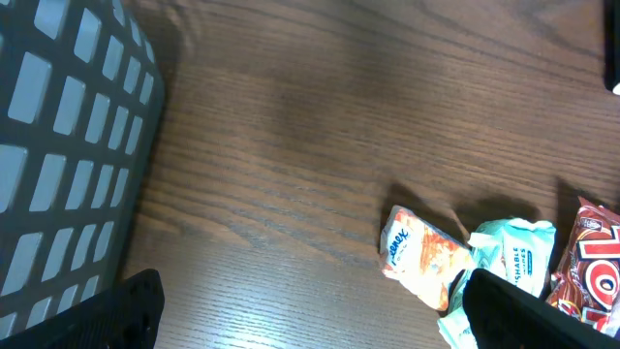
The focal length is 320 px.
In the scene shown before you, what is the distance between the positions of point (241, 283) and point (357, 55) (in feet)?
0.706

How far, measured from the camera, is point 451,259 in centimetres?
22.0

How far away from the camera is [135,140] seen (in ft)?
0.722

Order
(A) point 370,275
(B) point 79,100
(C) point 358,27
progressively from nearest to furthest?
(B) point 79,100
(A) point 370,275
(C) point 358,27

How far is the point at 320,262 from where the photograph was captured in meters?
0.255

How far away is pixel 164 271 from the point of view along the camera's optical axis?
252 mm

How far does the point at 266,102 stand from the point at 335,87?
0.060m

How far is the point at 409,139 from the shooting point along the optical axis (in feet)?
0.875

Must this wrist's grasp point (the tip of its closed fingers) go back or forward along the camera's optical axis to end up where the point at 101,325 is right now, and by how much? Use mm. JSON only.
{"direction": "back", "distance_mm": 25}

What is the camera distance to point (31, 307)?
0.495ft

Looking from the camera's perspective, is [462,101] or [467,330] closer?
[467,330]

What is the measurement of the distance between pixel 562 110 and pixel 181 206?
33.6 centimetres

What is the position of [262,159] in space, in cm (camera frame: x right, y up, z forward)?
(-4.2, 1.3, 26.3)

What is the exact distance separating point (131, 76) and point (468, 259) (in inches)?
9.99

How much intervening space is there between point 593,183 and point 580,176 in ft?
0.039

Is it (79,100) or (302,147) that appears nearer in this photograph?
(79,100)

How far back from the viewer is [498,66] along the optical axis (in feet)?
0.902

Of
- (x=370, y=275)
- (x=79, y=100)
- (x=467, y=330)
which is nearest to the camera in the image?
(x=79, y=100)

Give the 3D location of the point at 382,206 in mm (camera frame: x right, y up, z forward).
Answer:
(57, -26, 261)

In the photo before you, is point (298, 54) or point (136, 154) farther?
point (298, 54)

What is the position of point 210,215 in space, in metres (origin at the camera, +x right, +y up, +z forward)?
(-0.084, -0.033, 0.257)

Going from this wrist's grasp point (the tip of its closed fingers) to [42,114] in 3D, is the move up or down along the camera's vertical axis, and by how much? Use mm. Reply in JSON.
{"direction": "up", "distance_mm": 59}

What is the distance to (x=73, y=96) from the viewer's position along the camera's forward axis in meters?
0.147

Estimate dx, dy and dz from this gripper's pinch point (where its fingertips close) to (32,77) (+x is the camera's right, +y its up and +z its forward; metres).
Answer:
(-0.108, 0.072, 0.026)

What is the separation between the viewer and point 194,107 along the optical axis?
0.874 ft

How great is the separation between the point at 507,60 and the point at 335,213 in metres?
0.203

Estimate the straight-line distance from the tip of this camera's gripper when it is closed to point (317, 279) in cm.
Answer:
16.7
